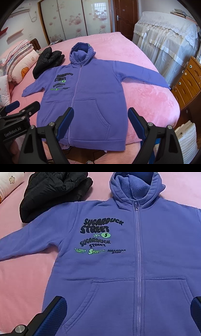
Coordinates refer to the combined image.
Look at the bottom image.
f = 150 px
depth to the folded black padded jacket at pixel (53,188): 480 millimeters
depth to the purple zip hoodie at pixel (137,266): 373 millimeters
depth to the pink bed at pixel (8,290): 398 millimeters
